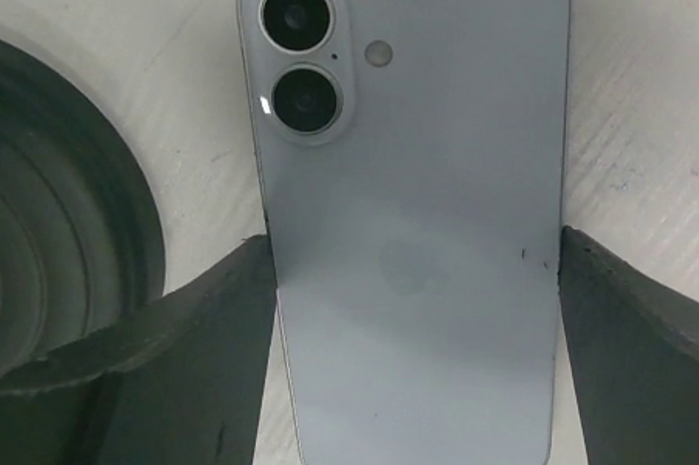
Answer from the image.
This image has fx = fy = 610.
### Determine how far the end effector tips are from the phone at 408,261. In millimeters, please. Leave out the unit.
8

